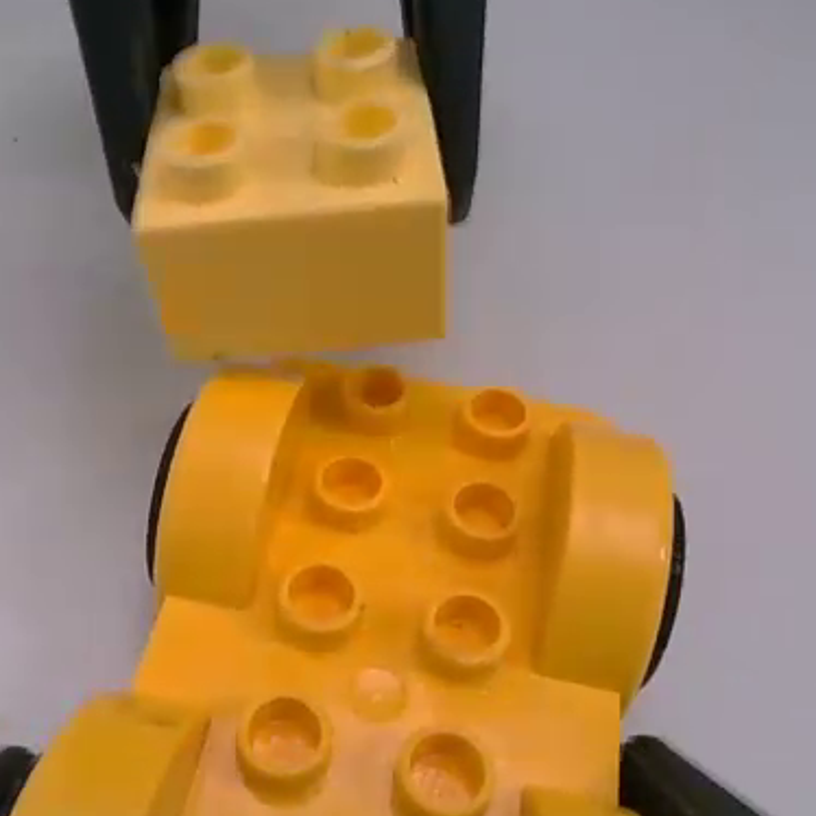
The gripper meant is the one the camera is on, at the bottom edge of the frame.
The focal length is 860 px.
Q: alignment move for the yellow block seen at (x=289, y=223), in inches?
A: left: 0.2in, up: 2.3in
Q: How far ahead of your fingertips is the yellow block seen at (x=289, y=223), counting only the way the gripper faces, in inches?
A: 0.8in
